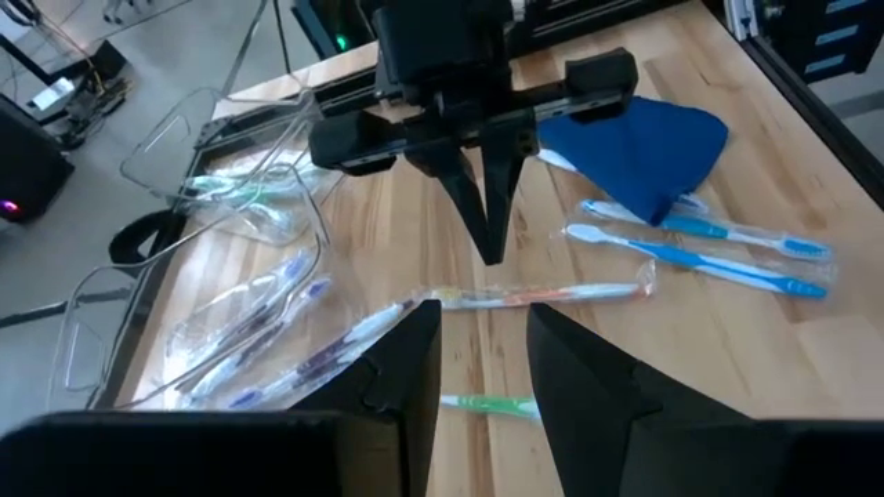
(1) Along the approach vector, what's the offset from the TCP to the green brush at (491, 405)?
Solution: Still 185 mm.
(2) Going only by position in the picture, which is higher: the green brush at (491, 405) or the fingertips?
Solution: In the picture, the fingertips appear higher than the green brush at (491, 405).
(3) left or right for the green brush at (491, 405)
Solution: I'm going with right.
